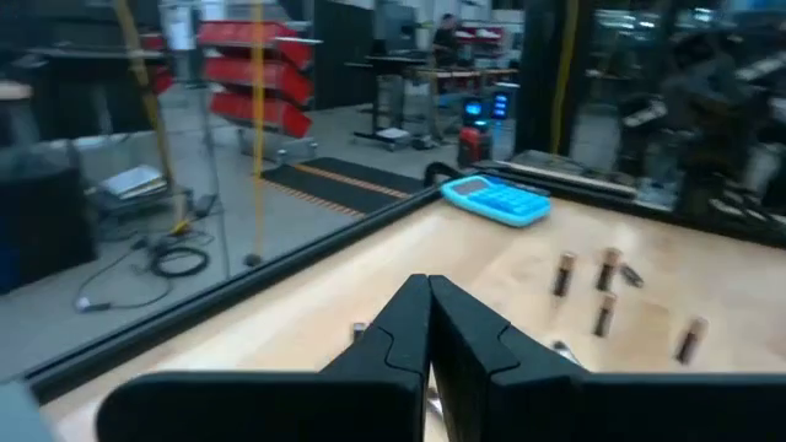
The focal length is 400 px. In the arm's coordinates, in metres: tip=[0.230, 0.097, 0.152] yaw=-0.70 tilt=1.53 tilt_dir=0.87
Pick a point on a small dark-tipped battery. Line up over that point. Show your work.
Small dark-tipped battery: at (612, 253)
Spot straight below the gripper: below the image
Gap right in the image ≈ 0.234 m
Gap up in the image ≈ 0.303 m
Image right, in the arm's axes = (cos(yaw), sin(yaw)) = (cos(-0.70), sin(-0.70)) = (0.765, -0.644)
Image up, in the arm's axes = (-sin(yaw), cos(yaw)) = (0.644, 0.765)
Move = gap right × image right + gap up × image up = 0.234 × (0.765, -0.644) + 0.303 × (0.644, 0.765) = (0.374, 0.081) m
Goal = tip + move = (0.230, 0.097) + (0.374, 0.081) = (0.604, 0.178) m
Distance to move = √(0.374² + 0.081²) = 0.383 m
Lined up already (within 0.02 m)? 0.383 ≥ 0.02, so no
